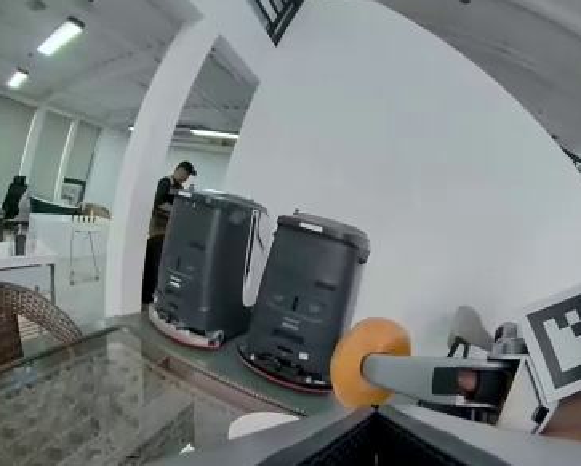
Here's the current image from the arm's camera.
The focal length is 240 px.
orange in view	True
